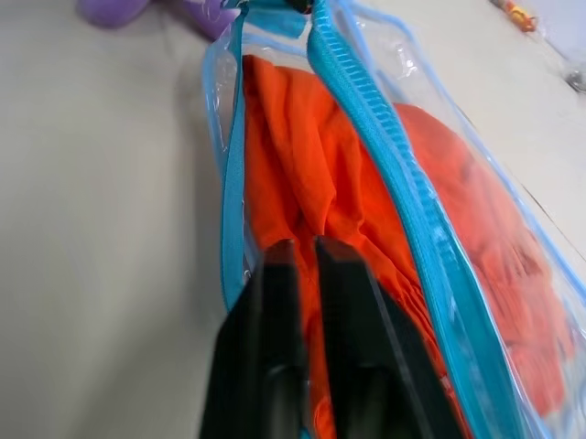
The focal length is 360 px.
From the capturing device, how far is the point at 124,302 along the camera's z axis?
0.140 m

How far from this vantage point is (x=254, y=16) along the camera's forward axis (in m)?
0.153

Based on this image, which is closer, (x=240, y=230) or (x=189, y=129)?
(x=240, y=230)

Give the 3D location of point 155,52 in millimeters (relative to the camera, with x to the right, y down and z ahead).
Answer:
(-80, -102, 220)

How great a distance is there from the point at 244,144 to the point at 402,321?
10.4 cm

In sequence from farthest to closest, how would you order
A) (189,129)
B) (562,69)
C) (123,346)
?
(562,69) > (189,129) > (123,346)

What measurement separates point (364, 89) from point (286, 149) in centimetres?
4.4

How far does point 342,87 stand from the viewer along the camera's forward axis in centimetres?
11.3

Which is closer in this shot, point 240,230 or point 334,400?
point 334,400

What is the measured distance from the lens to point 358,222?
0.148 meters

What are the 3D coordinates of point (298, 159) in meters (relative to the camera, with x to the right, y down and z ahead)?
(0.005, -0.023, 0.145)

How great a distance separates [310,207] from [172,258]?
64 mm

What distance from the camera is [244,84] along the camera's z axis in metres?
0.167

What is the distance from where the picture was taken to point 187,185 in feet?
0.573

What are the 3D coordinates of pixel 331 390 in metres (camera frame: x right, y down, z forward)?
(0.008, 0.032, 0.065)

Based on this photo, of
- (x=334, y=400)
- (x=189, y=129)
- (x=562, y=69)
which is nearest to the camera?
(x=334, y=400)

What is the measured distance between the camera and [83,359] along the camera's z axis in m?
0.125

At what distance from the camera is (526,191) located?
32.6cm

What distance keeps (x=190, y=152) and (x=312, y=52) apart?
9.1 centimetres

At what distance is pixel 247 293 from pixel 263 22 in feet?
0.430

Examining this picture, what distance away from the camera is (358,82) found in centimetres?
11.3

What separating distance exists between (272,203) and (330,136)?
0.156 ft
